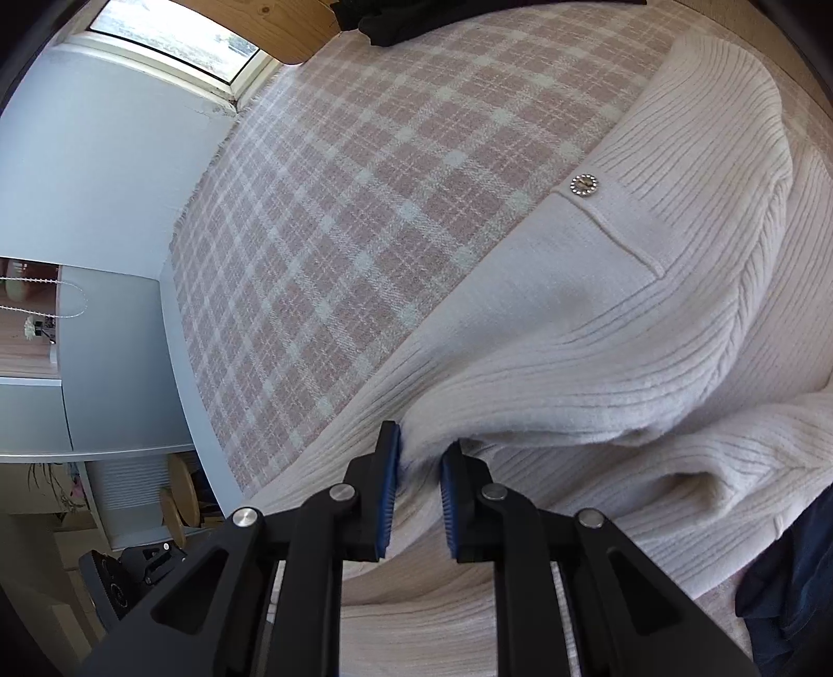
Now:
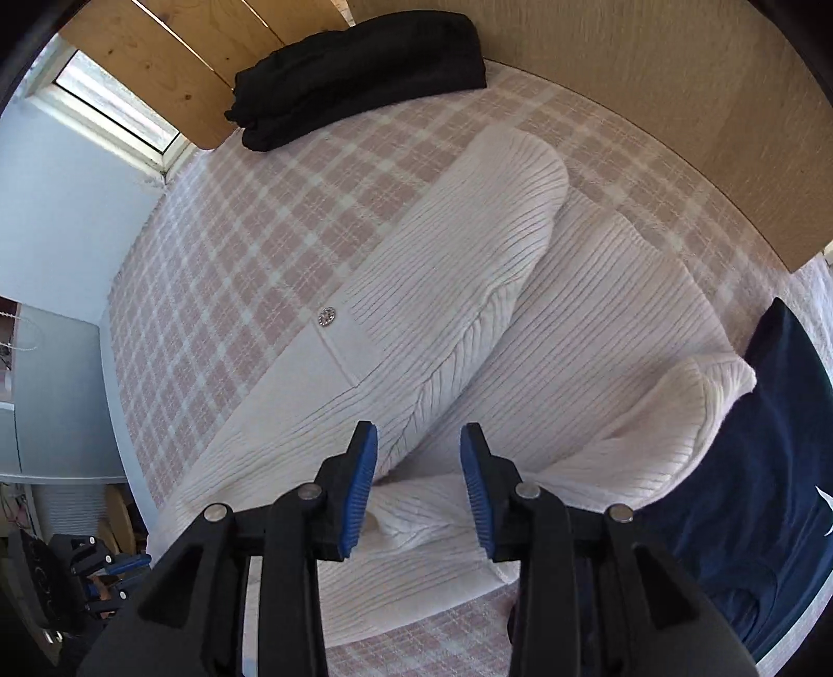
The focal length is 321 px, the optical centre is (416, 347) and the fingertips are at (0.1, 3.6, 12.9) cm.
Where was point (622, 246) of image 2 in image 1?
[820, 178]
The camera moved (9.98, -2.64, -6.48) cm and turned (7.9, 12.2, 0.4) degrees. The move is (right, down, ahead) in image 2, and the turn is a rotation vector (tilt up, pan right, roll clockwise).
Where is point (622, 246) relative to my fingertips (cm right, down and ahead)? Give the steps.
Match in image 1: (820, 178)
Lens distortion: too large to triangulate
Depth: about 15.6 cm
Right of the camera: about 12.4 cm
Down from the camera: about -6.1 cm
From the fingertips = (right, down, depth) - fingertips = (12.4, -6.1, 15.6) - (0.1, 3.6, 12.9) = (12.3, -9.7, 2.7) cm
Is that point where the fingertips would close? no
